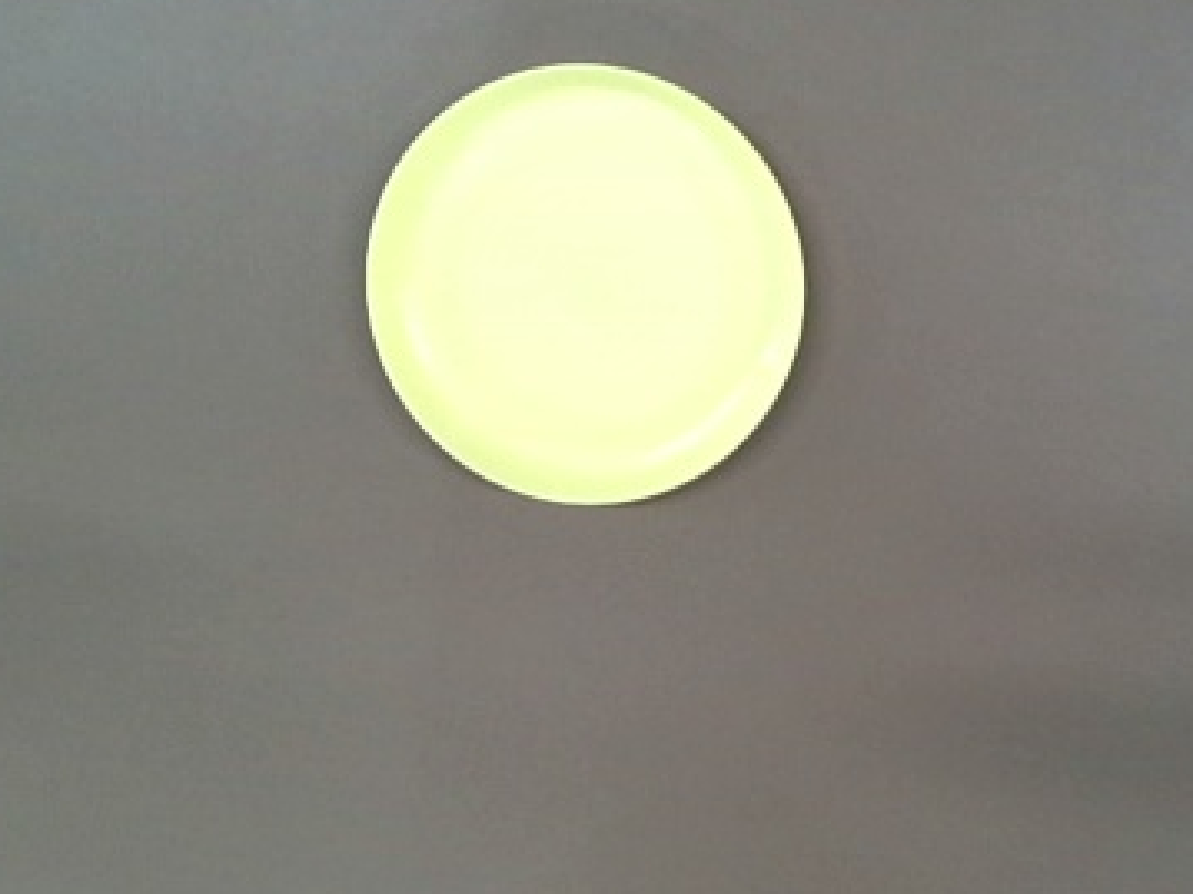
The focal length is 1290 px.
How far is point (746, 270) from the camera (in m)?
0.558
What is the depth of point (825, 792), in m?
0.614
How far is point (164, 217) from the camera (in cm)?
55.1
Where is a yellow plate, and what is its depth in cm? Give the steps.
Location: (586, 250)
Opposite edges: (584, 64), (584, 503)
Apparent span = 503 - 64 = 439 px
Actual span ≈ 18.7 cm
Depth = focal length · actual span / apparent span = 1290 · 18.7 / 439 = 54.9 cm
